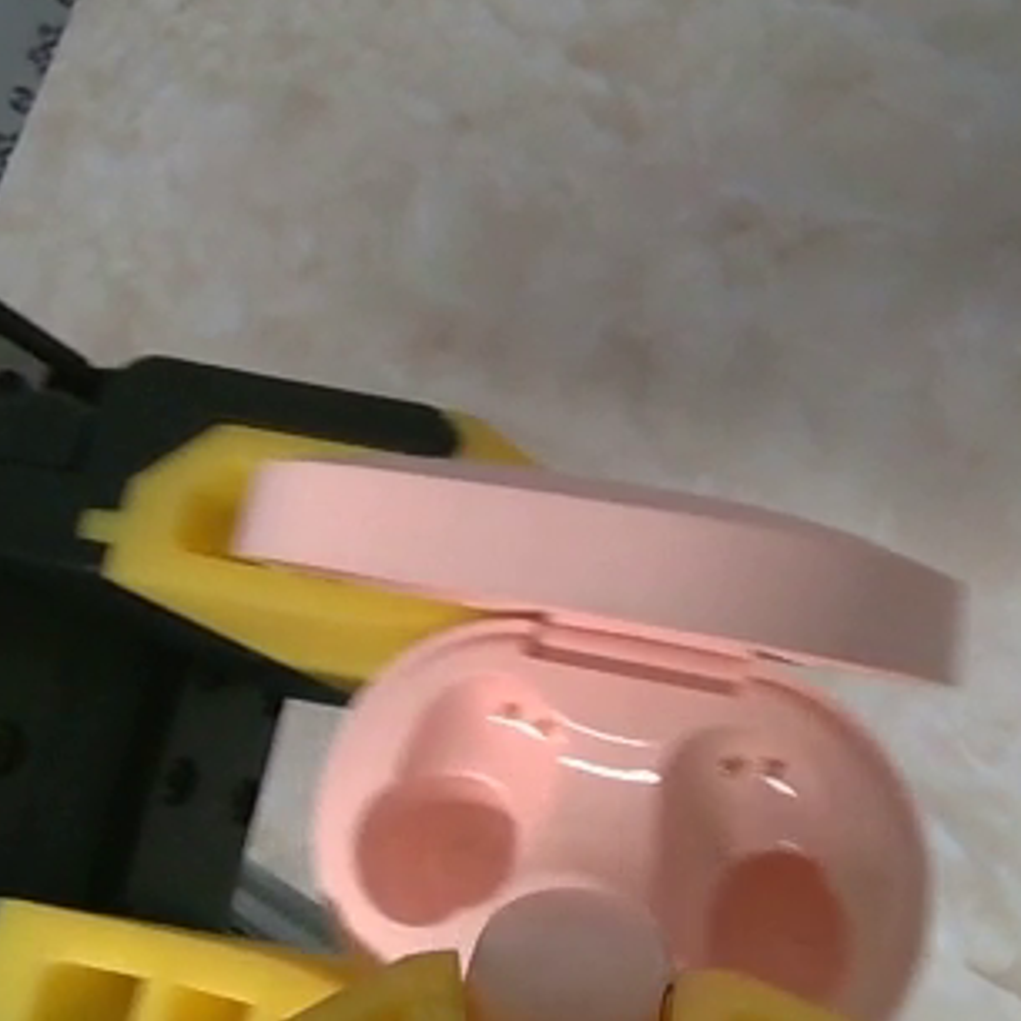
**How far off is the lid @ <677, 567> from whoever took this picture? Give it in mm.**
Approximately 86mm.

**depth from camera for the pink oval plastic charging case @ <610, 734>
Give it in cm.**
The pink oval plastic charging case @ <610, 734> sits about 12.2cm away.

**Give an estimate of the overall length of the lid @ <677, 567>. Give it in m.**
I'd put the lid @ <677, 567> at 0.054m.

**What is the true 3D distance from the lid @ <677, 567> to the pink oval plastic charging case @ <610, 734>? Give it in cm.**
Around 3.9cm, point to point.

